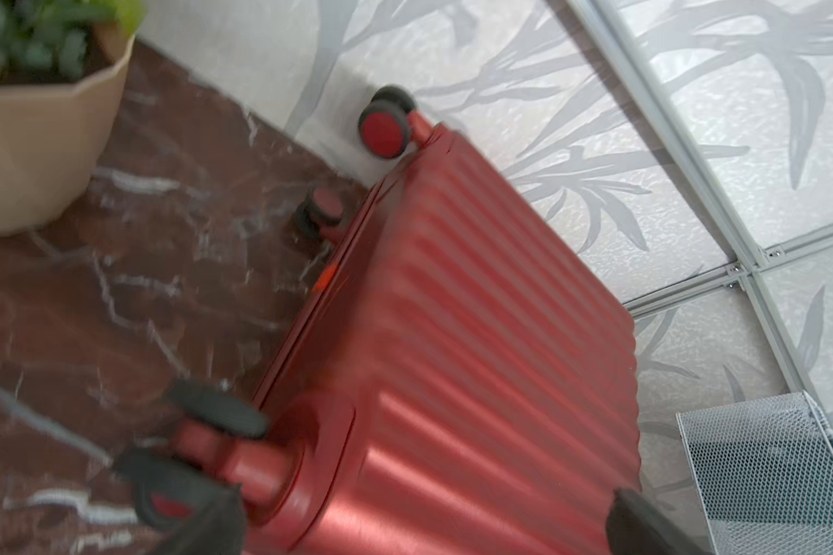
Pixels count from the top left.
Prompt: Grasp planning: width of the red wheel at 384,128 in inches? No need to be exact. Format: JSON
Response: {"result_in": 2}

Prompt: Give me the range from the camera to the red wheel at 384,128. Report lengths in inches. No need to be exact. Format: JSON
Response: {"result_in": 14}

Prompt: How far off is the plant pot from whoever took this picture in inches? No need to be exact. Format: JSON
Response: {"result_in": 9}

